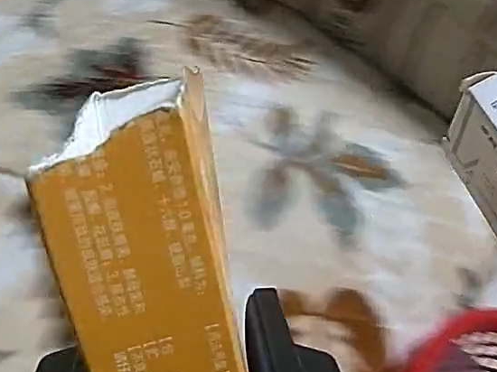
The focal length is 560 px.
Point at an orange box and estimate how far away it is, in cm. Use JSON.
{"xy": [126, 206], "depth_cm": 7.5}
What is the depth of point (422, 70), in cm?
53.0
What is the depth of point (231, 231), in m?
0.34
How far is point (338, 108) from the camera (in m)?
0.51
